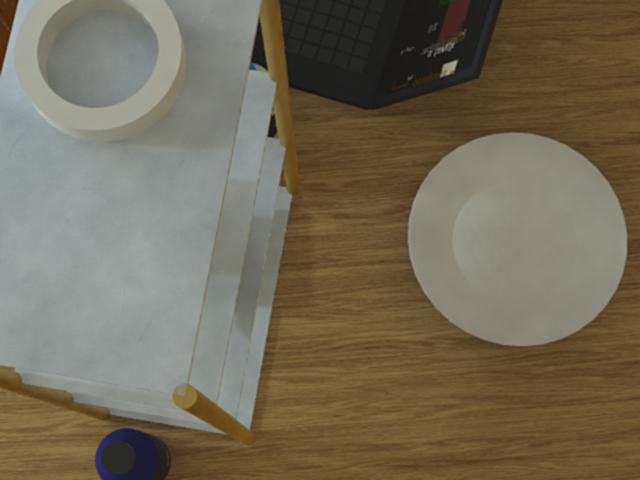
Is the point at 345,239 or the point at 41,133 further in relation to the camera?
the point at 345,239

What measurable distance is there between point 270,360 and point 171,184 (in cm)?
53.2

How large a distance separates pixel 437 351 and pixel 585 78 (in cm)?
35.6

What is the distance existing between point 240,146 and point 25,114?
0.708ft

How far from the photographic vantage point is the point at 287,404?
120.5 cm

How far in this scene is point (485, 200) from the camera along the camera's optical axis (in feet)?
4.09

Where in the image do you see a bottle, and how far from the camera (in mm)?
(132, 456), 1048 mm

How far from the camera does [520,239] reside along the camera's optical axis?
1.24m

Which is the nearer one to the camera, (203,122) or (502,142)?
(203,122)

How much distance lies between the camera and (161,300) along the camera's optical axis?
69.5cm

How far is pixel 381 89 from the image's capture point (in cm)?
124.8

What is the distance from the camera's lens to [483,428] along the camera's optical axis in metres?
1.20

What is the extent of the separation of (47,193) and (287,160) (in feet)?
1.43

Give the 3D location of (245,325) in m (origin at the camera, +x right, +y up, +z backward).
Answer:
(-0.069, -0.079, -1.042)

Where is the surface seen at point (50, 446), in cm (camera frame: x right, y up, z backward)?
(-28.5, -21.9, -119.8)

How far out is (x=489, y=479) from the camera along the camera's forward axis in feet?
3.89

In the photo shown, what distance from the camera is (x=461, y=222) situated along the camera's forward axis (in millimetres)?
1242

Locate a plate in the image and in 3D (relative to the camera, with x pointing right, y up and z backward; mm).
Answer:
(517, 239), at (216, 1, -1237)

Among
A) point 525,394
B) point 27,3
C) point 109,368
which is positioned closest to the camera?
point 109,368
